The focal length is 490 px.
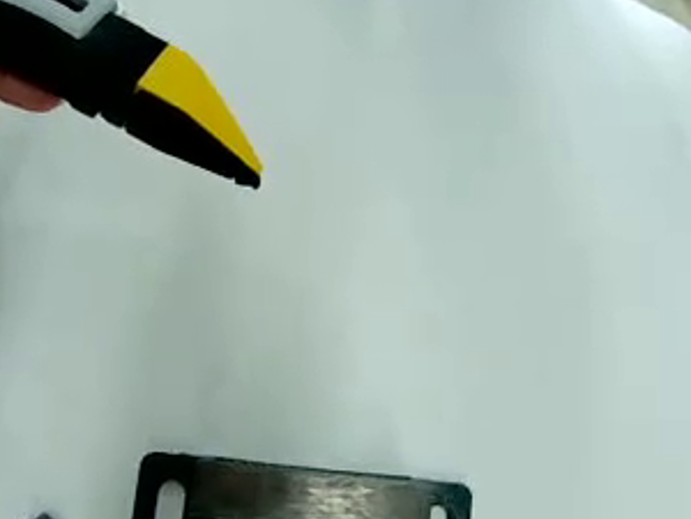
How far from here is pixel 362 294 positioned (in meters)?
0.225

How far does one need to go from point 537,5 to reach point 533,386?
36.1cm

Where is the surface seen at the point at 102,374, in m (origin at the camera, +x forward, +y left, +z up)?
(0.190, 0.106, -0.049)

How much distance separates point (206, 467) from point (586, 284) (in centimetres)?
21.4

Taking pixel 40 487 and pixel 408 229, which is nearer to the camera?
pixel 40 487

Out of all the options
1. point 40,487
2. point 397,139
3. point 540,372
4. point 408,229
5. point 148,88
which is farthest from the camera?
point 397,139

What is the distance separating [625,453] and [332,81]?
0.871ft

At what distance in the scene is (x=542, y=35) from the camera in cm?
36.5

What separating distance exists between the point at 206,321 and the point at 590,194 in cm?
24.0

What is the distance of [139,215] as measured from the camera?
9.11 inches

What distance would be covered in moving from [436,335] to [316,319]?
0.056 m

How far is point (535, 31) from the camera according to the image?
1.201 feet

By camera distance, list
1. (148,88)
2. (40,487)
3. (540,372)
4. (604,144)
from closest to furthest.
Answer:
(148,88) < (40,487) < (540,372) < (604,144)

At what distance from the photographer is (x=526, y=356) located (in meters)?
0.222

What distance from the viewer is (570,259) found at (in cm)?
25.3

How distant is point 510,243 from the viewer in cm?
25.1

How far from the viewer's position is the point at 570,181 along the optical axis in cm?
28.2

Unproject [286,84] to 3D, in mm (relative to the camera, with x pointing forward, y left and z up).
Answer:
(288, 32, 109)

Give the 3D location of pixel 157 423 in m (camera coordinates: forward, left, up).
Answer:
(0.184, 0.077, -0.068)

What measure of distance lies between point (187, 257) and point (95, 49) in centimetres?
12.2

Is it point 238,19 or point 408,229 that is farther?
point 238,19

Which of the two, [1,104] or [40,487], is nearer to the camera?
[40,487]

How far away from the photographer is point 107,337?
199mm
